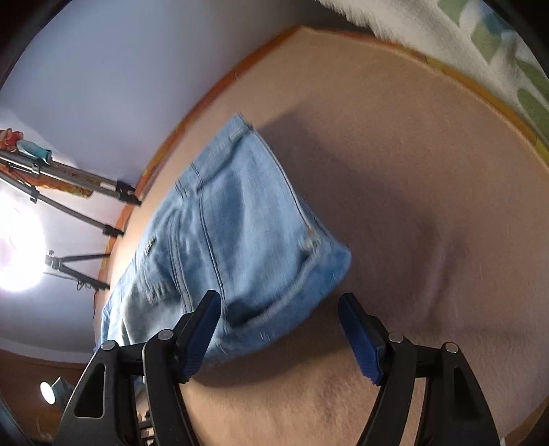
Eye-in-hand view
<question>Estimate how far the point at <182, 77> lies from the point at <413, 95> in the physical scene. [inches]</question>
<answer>16.2 inches</answer>
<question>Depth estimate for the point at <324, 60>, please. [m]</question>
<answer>0.171 meters</answer>
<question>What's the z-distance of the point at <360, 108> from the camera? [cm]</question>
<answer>13.3 centimeters</answer>
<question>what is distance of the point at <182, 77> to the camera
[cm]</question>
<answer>30.9 centimeters</answer>
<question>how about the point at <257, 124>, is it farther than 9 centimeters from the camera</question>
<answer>yes</answer>
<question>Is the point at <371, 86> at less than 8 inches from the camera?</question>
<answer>yes</answer>
